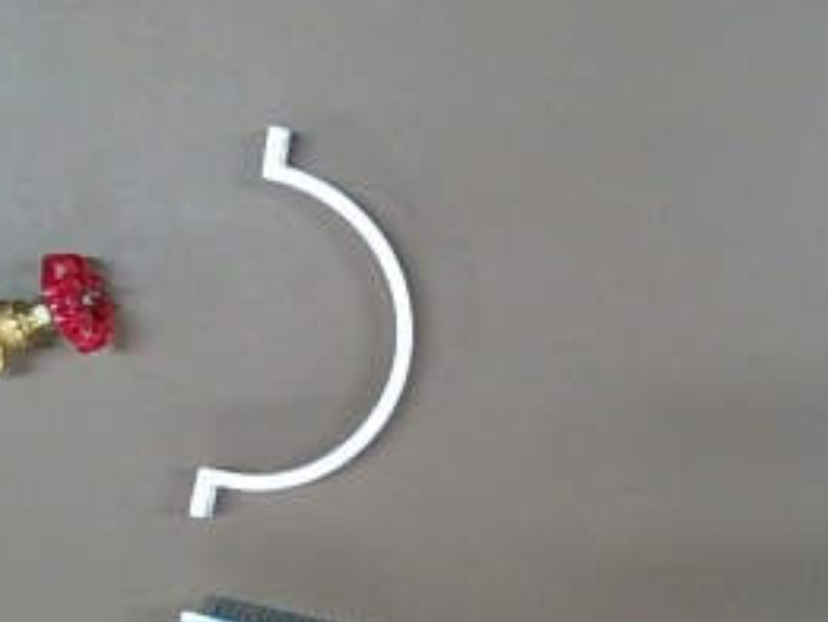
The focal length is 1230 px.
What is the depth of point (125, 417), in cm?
63.9
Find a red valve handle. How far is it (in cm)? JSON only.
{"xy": [74, 287], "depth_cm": 58.5}
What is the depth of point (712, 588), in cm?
65.8
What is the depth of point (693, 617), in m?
0.660
